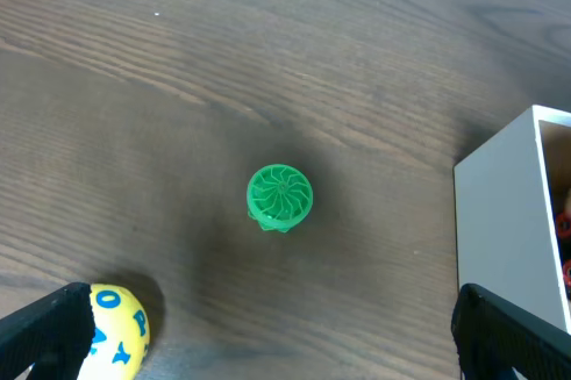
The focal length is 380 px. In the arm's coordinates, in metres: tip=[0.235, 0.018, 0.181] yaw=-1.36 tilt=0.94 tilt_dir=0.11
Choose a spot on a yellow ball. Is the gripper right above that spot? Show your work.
Yellow ball: at (119, 350)
Going straight down, the gripper lands at: (226, 343)
Error right in the picture: about -0.061 m
Error up in the picture: about -0.007 m
Picture right, in the arm's axes = (cos(yaw), sin(yaw)) = (cos(-1.36), sin(-1.36)) = (0.209, -0.978)
Picture up, in the arm's axes = (-sin(yaw), cos(yaw)) = (0.978, 0.209)
Move = error right * picture right + error up * picture up = -0.061 * (0.209, -0.978) + (-0.007) * (0.978, 0.209) = (-0.020, 0.058) m
Goal = tip + move = (0.235, 0.018) + (-0.020, 0.058) = (0.215, 0.076) m
Length of the move = sqrt((-0.020)^2 + 0.058^2) = 0.061 m
Lined up (within 0.02 m)? 0.061 >= 0.02, so no
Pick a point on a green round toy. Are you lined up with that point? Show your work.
Green round toy: at (279, 188)
Going straight down, the gripper lands at: (226, 343)
Error right in the picture: about 0.033 m
Error up in the picture: about 0.110 m
Picture right, in the arm's axes = (cos(yaw), sin(yaw)) = (cos(-1.36), sin(-1.36)) = (0.209, -0.978)
Picture up, in the arm's axes = (-sin(yaw), cos(yaw)) = (0.978, 0.209)
Move = error right * picture right + error up * picture up = 0.033 * (0.209, -0.978) + 0.110 * (0.978, 0.209) = (0.114, -0.009) m
Goal = tip + move = (0.235, 0.018) + (0.114, -0.009) = (0.349, 0.009) m
Length of the move = sqrt(0.114^2 + (-0.009)^2) = 0.114 m
Lined up (within 0.02 m)? 0.114 >= 0.02, so no
